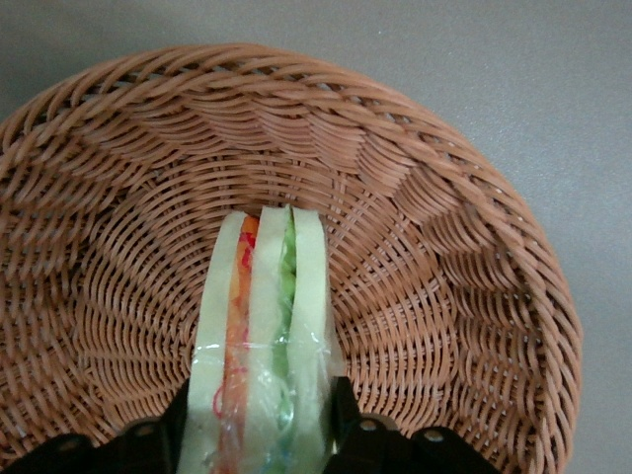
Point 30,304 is 2.8 cm above the table.
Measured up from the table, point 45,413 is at 3.1 cm.
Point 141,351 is 1.6 cm above the table.
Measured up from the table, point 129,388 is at 1.6 cm.
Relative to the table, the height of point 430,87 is 0.0 cm.
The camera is 19.5 cm above the table.
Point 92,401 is 1.6 cm above the table.
